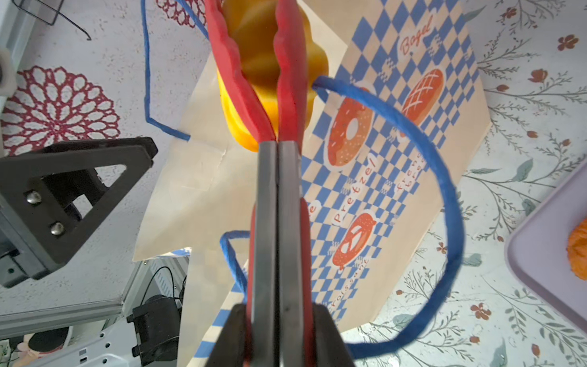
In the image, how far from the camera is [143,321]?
1.353ft

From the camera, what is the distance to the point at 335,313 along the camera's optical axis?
0.27 meters

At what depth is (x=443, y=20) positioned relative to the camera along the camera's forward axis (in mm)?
172

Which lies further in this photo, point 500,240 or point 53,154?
point 500,240

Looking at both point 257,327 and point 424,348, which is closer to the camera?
point 257,327

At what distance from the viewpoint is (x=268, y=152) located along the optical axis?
0.09 m

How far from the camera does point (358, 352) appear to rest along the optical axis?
0.10 m

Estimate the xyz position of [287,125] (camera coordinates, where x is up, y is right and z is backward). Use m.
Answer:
(0.020, -0.002, -0.094)

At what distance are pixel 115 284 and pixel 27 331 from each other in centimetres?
18.0

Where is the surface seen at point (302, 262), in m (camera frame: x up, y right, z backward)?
(-0.022, 0.003, -0.081)

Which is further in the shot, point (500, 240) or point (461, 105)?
point (500, 240)

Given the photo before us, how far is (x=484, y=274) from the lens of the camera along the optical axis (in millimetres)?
312

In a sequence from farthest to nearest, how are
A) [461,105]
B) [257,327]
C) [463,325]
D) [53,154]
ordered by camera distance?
[463,325], [461,105], [53,154], [257,327]

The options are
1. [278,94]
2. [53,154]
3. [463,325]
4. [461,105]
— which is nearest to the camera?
[278,94]

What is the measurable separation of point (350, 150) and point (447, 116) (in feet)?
0.40

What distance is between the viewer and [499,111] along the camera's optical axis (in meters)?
0.33

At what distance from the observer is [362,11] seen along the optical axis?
0.430 feet

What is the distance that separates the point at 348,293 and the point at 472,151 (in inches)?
8.39

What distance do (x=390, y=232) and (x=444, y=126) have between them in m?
0.10

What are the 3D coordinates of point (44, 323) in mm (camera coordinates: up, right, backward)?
(-300, -575, -602)

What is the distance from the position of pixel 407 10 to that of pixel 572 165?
27.0cm

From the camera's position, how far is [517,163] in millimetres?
310

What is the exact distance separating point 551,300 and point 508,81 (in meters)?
0.23
